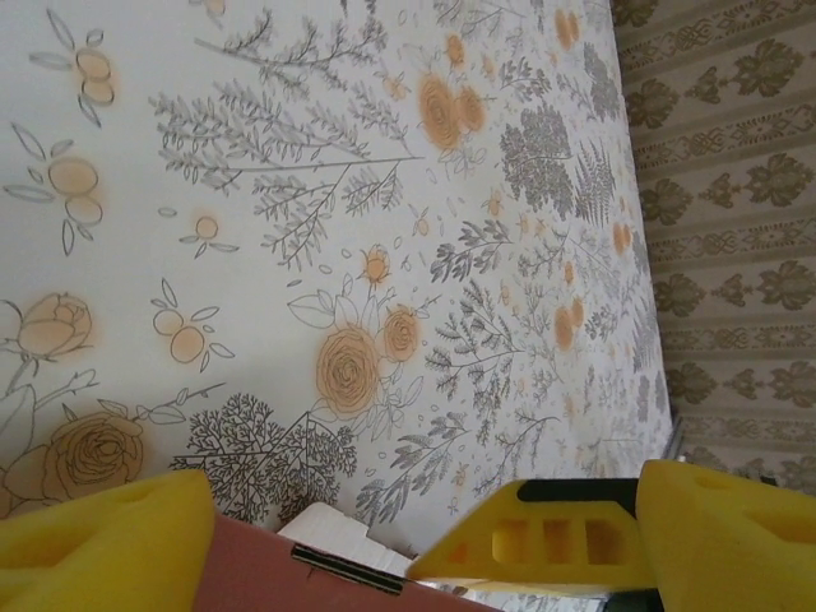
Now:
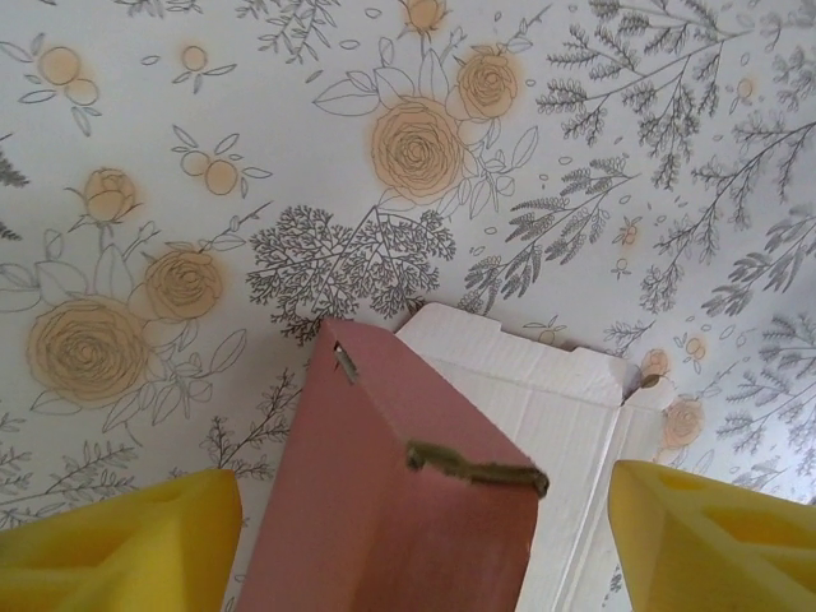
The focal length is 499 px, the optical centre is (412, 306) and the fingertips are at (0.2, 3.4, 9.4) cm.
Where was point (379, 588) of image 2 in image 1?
out of view
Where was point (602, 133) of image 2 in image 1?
[456, 393]
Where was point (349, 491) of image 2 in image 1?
out of view
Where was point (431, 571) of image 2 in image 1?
out of view
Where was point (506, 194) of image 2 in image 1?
[397, 426]
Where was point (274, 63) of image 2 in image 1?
[269, 260]
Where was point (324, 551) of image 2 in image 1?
out of view
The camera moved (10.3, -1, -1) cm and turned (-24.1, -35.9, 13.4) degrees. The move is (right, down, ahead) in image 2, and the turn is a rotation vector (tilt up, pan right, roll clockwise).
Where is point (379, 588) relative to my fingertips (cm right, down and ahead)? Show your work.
Match in image 1: out of view, so can't triangulate
Estimated depth ~ 7.9 cm
Right of the camera = (x - centre x) * depth / focal length = (379 - 412) * 7.9 / 499 = -0.5 cm
Down from the camera = (y - centre y) * depth / focal length = (588 - 306) * 7.9 / 499 = 4.5 cm
Offset = (right, down, depth) - fingertips = (-0.5, 4.5, 7.9) - (0.2, 3.4, 9.4) = (-0.7, 1.1, -1.5) cm
Would the fingertips close on that exact spot? yes
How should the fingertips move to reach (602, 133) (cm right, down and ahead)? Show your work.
Match in image 1: (456, 393)
Lens distortion: small
With the camera's turn undone = (456, 393) rotated by (24.1, 35.9, -13.4) degrees = (853, 101)
Shift in x = 853 - 602 = 251 px
Pixels from centre = 853 - 412 = 441 px
Depth = (focal length * move right - pixels from centre * move ahead) / shift = (499 * 10.3 - 441 * (-1)) / 251 = (5139.7 - (-441)) / 251 = 5580.7 / 251 = 22.2 cm
Right of the camera = (x - centre x) * depth / focal length = (602 - 412) * 22.2 / 499 = 8.5 cm
Down from the camera = (y - centre y) * depth / focal length = (133 - 306) * 22.2 / 499 = -7.7 cm
Offset = (right, down, depth) - fingertips = (8.5, -7.7, 22.2) - (0.2, 3.4, 9.4) = (8.3, -11.1, 12.8) cm
Would the fingertips close on that exact spot? no
